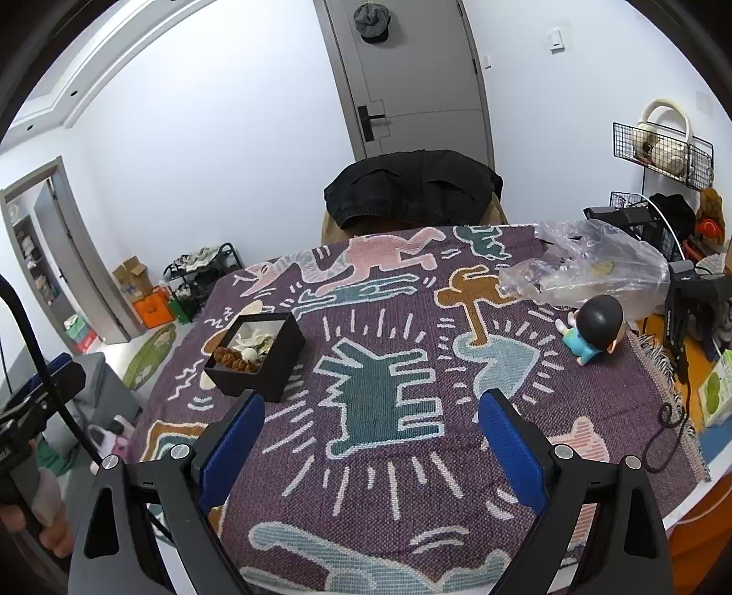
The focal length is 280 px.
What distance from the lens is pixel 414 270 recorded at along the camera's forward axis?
0.51 m

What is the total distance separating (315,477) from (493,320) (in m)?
0.30

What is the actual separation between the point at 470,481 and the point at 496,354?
164 millimetres

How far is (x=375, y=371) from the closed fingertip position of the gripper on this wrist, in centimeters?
22.4

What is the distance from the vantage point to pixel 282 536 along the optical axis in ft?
0.67

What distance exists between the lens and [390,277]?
0.51 m

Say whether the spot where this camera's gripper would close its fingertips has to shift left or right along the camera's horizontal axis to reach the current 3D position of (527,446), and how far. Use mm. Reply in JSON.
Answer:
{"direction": "right", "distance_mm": 48}

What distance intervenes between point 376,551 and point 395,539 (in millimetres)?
20

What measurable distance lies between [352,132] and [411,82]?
1.600 feet

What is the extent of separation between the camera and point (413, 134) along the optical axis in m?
1.45

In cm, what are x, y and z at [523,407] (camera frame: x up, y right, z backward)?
(-9.9, 16.4, -26.0)

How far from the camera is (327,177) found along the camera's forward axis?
162.4 centimetres

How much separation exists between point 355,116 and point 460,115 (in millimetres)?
643

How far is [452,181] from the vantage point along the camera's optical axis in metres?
0.66

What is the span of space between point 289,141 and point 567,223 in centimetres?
165.1

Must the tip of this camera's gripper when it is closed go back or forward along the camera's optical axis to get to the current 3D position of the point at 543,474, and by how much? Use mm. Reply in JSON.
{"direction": "back", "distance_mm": 70}

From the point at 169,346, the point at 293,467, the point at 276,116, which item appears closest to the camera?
the point at 293,467

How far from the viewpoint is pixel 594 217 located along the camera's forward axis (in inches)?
14.19

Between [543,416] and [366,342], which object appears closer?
[543,416]

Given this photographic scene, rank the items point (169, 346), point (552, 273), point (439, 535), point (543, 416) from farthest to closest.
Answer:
point (169, 346), point (552, 273), point (543, 416), point (439, 535)

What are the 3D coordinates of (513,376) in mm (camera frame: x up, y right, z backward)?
(-72, 167, -295)

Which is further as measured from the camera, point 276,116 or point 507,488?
point 276,116

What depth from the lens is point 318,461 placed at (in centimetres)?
26.7

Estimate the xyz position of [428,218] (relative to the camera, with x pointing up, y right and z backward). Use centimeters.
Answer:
(25.4, 15.2, -70.0)

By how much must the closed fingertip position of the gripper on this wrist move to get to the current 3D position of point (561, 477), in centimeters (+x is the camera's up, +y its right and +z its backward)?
(-0.8, 5.1, 7.5)

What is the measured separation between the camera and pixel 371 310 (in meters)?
0.45

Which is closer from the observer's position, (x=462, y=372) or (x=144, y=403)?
(x=462, y=372)
